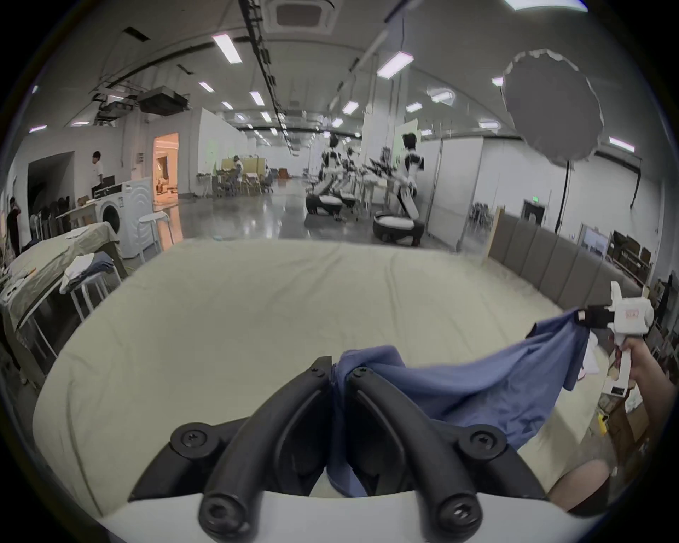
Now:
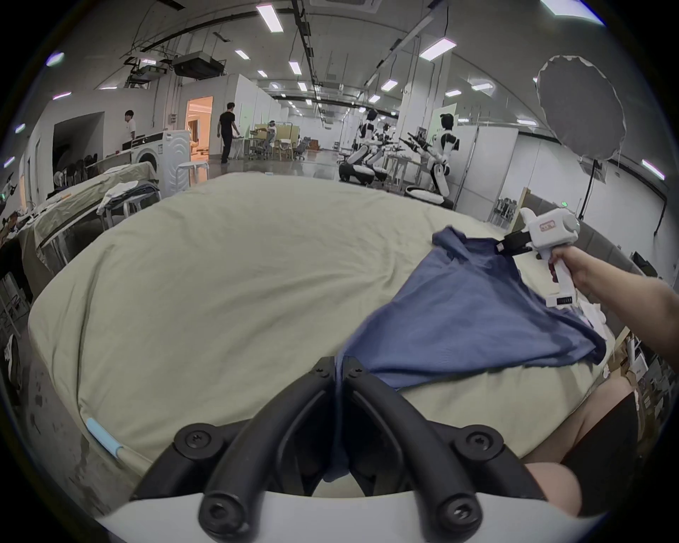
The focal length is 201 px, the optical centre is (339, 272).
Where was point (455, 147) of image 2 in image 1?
[420, 167]
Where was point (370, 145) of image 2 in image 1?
[335, 173]
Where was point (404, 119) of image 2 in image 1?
[367, 141]
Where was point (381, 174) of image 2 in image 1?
[349, 200]
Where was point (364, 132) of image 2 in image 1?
[327, 161]
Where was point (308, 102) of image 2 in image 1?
[273, 131]
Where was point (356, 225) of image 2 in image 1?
[297, 336]
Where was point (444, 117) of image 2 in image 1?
[406, 137]
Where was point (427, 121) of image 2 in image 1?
[390, 140]
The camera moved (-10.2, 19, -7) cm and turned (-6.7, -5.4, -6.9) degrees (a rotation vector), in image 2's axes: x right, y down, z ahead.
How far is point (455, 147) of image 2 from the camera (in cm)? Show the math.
Same point in image 1: (420, 167)
Lens distortion: too large to triangulate
Depth ≈ 212.1 cm
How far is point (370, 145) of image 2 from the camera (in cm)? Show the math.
Same point in image 1: (335, 173)
Lens distortion: too large to triangulate
Depth ≈ 340.2 cm
